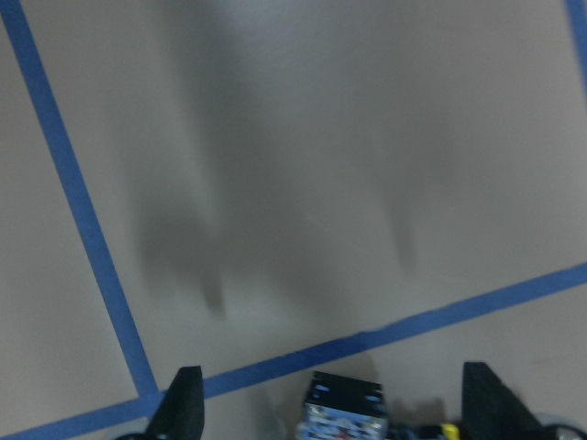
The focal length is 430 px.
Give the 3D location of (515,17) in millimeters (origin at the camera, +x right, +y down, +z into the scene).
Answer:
(98, -91, 190)

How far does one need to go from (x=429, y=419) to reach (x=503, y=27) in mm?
187

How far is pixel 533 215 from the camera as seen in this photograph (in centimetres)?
19.9

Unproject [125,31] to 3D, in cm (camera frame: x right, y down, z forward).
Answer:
(-7.5, -8.3, 18.6)

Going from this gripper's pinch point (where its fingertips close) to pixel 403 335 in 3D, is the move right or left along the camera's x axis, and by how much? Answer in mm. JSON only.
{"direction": "right", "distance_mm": 39}

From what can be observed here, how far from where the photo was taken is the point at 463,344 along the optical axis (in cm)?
20.4

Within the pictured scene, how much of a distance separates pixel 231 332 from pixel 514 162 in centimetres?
15.3

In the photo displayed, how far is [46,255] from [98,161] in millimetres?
50

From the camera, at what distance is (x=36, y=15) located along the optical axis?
0.184m

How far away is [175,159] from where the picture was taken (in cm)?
19.2

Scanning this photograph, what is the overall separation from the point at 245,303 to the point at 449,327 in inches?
3.86

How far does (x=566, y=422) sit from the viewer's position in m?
0.209

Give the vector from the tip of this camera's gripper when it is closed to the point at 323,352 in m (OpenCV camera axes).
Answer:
(0.001, 0.005, 0.043)

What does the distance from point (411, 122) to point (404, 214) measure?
42 mm

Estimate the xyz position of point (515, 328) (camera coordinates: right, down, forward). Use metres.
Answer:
(0.105, 0.051, 0.204)

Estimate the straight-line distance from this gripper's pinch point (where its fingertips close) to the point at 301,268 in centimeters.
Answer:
5.3

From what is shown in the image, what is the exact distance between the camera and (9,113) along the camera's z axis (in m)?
0.187

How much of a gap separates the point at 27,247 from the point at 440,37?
0.210 meters

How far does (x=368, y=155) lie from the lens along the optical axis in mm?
194

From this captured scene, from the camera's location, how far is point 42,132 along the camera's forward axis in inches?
7.42

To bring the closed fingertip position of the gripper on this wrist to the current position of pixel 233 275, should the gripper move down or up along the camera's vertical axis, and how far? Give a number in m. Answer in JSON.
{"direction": "up", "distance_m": 0.032}

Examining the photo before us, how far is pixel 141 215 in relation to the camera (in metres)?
0.194
